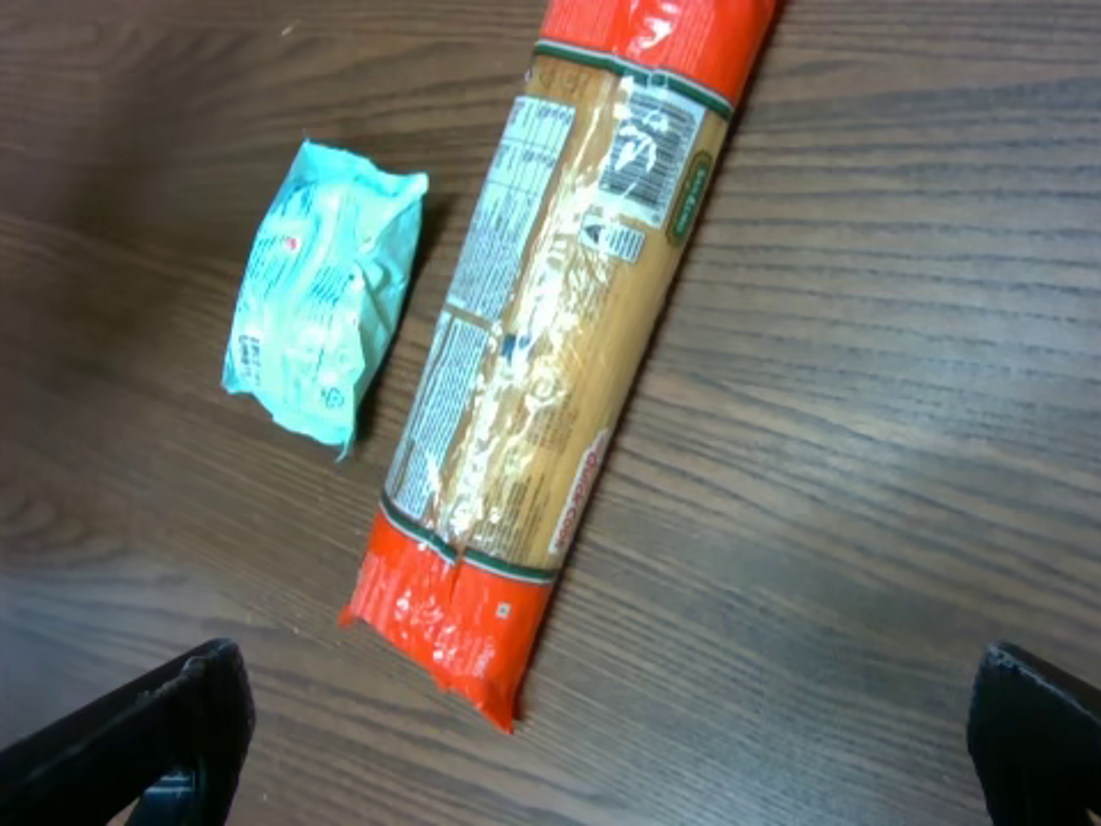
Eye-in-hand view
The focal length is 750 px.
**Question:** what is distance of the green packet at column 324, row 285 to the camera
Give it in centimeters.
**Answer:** About 31.7 centimeters.

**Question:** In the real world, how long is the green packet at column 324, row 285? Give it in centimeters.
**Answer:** About 12.6 centimeters.

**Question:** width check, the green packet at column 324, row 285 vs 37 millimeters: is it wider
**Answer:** Yes.

